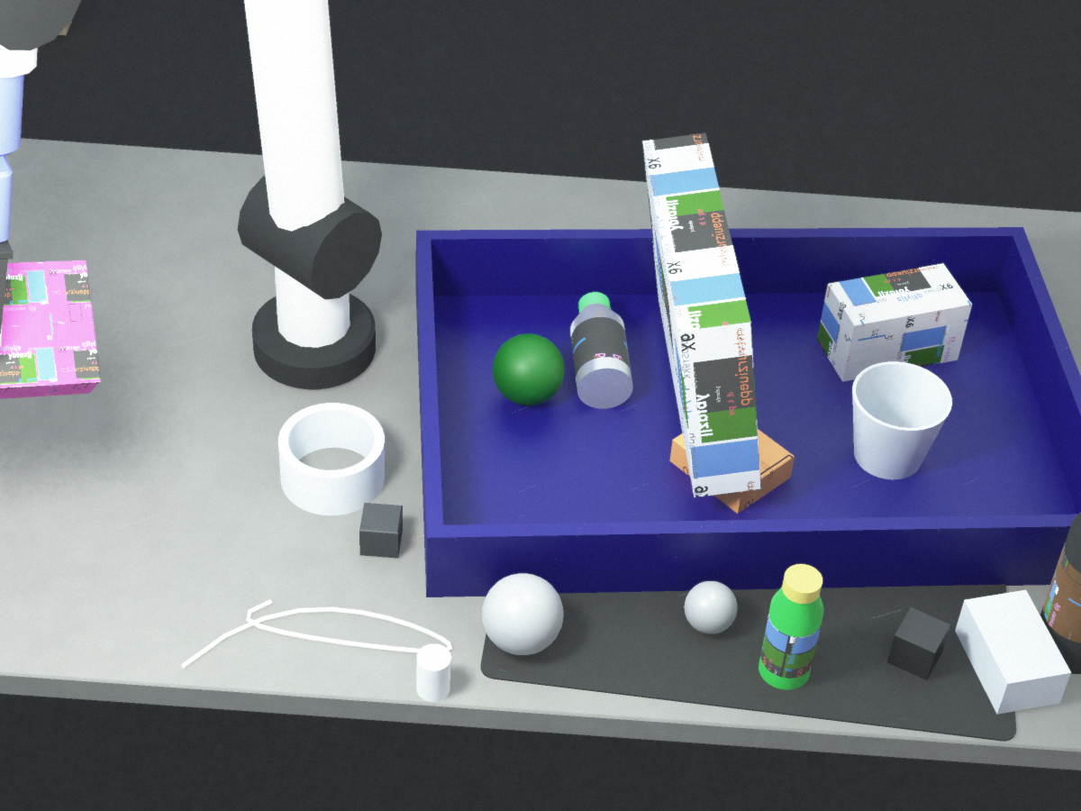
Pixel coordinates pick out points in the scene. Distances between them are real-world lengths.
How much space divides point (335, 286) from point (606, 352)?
0.257m

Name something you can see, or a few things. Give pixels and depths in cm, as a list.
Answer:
- cylinder (433, 672): 156.8 cm

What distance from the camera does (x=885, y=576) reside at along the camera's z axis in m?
1.694

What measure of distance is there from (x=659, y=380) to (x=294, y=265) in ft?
1.210

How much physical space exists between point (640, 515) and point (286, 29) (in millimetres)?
520

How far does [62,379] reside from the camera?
152.4 centimetres

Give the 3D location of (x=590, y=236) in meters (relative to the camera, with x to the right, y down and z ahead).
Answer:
(0.048, -0.163, 1.914)

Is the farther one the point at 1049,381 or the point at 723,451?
the point at 1049,381

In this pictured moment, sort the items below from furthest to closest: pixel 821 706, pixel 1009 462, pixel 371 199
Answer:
pixel 371 199 > pixel 1009 462 > pixel 821 706

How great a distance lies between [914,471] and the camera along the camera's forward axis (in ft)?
5.906

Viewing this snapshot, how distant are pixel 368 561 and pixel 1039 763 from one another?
581 millimetres

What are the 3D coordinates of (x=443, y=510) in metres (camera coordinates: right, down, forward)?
(-0.085, 0.092, 1.742)

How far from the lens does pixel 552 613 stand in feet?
5.237

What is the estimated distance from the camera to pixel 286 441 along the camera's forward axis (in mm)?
1731

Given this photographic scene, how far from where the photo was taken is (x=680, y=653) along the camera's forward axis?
1640mm

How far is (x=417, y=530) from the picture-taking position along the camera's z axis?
1728 mm

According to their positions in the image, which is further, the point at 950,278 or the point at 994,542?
the point at 950,278

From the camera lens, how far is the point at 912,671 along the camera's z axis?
64.33 inches
